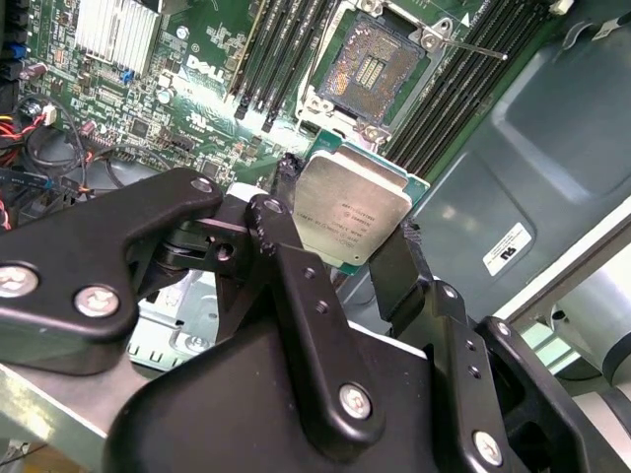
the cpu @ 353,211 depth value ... 146 mm
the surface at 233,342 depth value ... 72 mm
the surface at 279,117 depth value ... 285 mm
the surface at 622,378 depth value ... 304 mm
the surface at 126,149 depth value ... 301 mm
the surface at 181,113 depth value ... 284 mm
